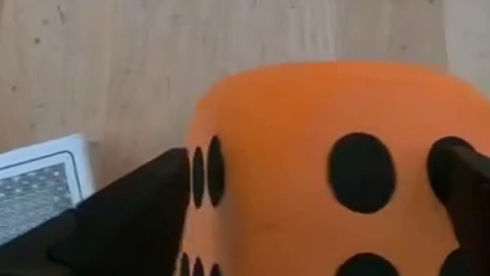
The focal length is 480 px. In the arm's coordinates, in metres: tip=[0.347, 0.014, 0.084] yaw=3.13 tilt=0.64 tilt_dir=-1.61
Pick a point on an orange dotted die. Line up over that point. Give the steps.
Orange dotted die: pixel (322, 264)
Where the gripper would land: (313, 164)
Error right in the picture ≈ 0.000 m
Error up in the picture ≈ -0.021 m
Picture right, in the arm's axes = (cos(yaw), sin(yaw)) = (cos(3.13), sin(3.13)) = (-1.000, 0.012)
Picture up, in the arm's axes = (-sin(yaw), cos(yaw)) = (-0.012, -1.000)
Move = error right * picture right + error up * picture up = 0.000 * (-1.000, 0.012) + (-0.021) * (-0.012, -1.000) = (0.000, 0.021) m
Target = tip + move = (0.347, 0.014) + (0.000, 0.021) = (0.347, 0.035) m
Distance to move = sqrt(0.000^2 + 0.021^2) = 0.021 m
Lined up to begin with (within 0.02 m)? 0.021 >= 0.02, so no
